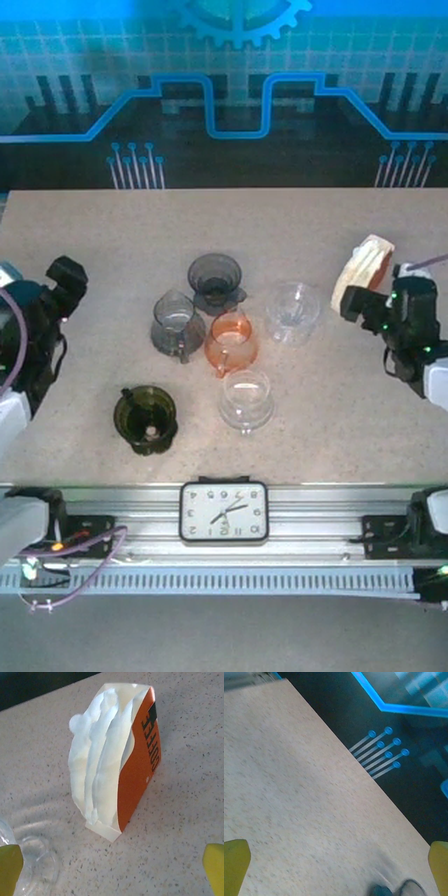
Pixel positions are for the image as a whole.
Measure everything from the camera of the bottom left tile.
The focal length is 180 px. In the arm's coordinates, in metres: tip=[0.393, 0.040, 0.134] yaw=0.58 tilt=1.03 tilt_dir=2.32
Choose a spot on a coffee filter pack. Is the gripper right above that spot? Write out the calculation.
Coffee filter pack: at (113, 766)
Where the gripper would land: (143, 875)
Error right in the image ≈ -0.007 m
Error up in the image ≈ 0.082 m
Image right, in the arm's axes = (cos(yaw), sin(yaw)) = (cos(0.58), sin(0.58)) = (0.836, 0.548)
Image up, in the arm's axes = (-sin(yaw), cos(yaw)) = (-0.548, 0.836)
Move = error right * image right + error up * image up = -0.007 * (0.836, 0.548) + 0.082 * (-0.548, 0.836) = (-0.051, 0.065) m
Target = tip + move = (0.393, 0.040) + (-0.051, 0.065) = (0.342, 0.105) m
Length of the move = sqrt((-0.051)^2 + 0.065^2) = 0.083 m
Lined up (within 0.02 m)? 0.083 >= 0.02, so no
